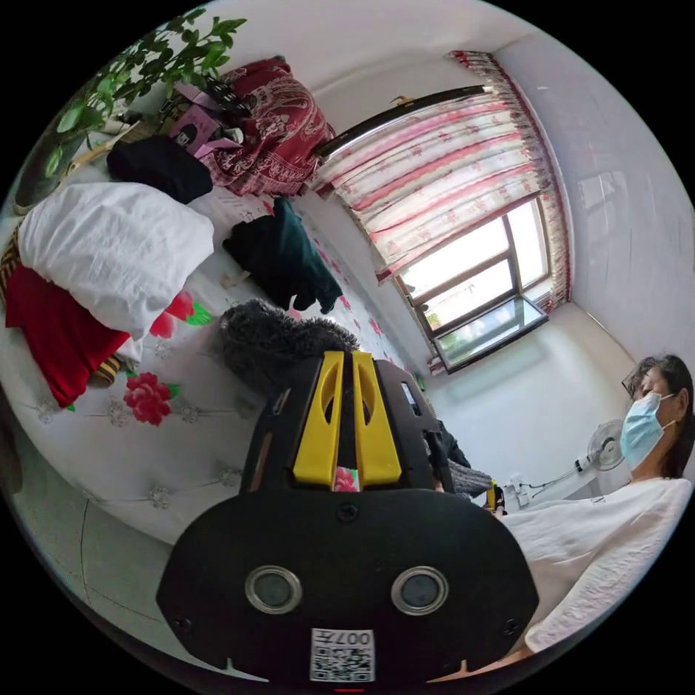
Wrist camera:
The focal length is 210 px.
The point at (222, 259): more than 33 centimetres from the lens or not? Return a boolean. true
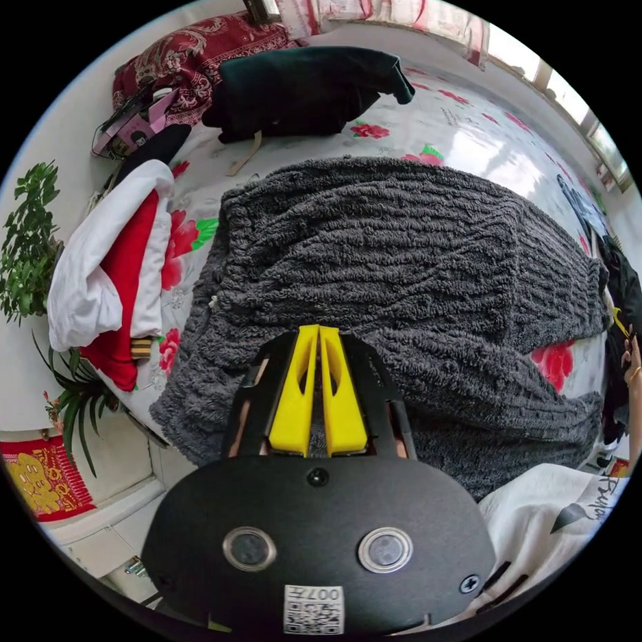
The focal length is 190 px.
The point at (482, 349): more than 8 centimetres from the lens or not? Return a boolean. true
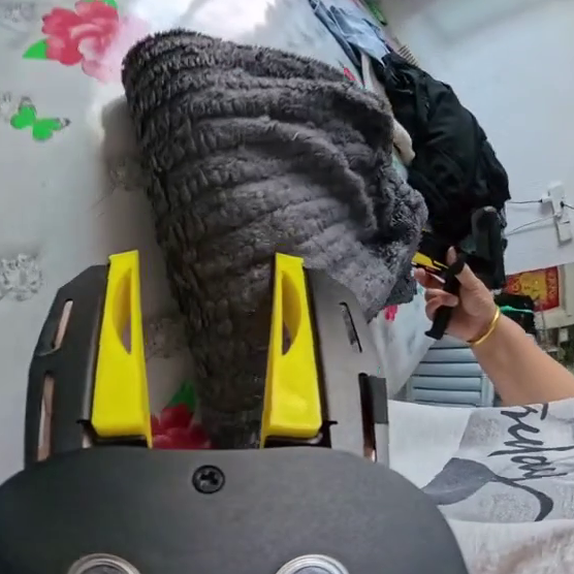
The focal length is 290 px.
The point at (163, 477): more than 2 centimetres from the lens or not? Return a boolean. true
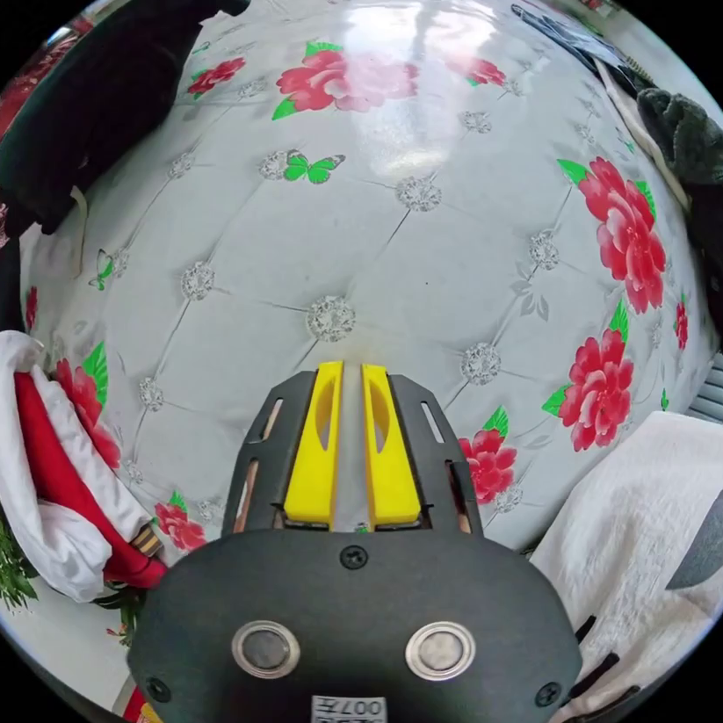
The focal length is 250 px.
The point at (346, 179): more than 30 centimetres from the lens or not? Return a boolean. false
